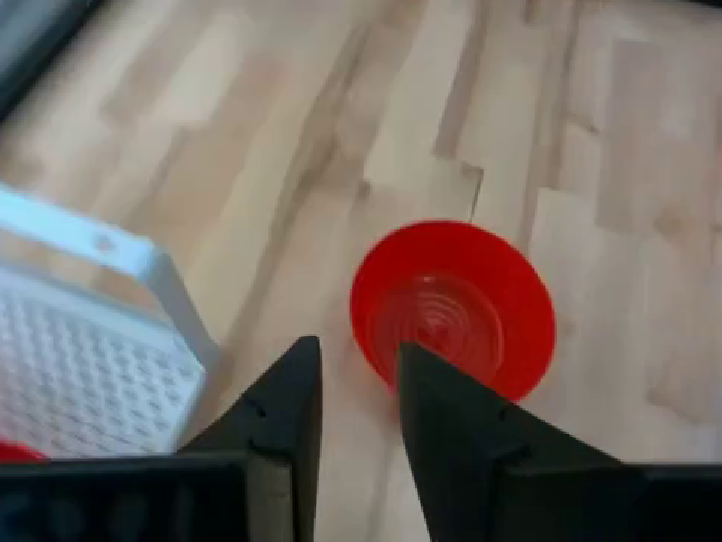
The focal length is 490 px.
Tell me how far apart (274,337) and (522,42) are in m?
0.35

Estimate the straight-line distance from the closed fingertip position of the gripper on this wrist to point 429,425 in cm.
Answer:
3.0

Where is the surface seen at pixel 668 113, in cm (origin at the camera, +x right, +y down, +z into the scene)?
(26.1, -13.4, 43.6)

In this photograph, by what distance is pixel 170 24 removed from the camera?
1.374ft

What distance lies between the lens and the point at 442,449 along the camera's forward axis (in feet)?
0.25

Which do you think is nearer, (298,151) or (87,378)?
(87,378)

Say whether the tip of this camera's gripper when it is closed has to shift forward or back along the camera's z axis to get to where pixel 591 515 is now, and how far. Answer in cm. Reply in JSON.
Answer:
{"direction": "back", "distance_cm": 6.5}

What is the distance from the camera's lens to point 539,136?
409 mm

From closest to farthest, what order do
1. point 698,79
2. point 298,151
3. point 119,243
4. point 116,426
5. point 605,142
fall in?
point 119,243 → point 116,426 → point 298,151 → point 605,142 → point 698,79

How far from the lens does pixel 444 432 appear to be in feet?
0.25

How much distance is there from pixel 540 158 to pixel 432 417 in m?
0.36

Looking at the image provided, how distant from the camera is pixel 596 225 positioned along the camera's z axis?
377 mm

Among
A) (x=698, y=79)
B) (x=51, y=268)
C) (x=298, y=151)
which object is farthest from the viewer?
(x=698, y=79)

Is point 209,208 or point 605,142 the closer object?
point 209,208

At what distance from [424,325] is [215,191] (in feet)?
0.58

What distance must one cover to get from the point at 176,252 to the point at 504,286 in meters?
0.22

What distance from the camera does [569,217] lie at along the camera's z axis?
14.83 inches

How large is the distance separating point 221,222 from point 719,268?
1.183ft

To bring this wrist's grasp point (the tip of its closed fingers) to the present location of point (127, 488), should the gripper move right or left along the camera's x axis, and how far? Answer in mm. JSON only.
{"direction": "left", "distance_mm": 18}

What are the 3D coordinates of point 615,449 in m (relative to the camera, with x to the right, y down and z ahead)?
(0.153, 0.108, 0.305)

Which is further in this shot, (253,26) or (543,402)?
(253,26)

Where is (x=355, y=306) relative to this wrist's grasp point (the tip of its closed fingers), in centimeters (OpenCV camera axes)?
(-0.5, 0.1, 18.4)

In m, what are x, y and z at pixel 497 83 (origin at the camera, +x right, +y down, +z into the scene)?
(0.116, -0.161, 0.430)

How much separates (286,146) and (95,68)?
7.05 inches

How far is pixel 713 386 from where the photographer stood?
33.2 centimetres

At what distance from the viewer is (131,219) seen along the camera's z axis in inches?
13.07

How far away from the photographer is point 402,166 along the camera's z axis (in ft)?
1.25
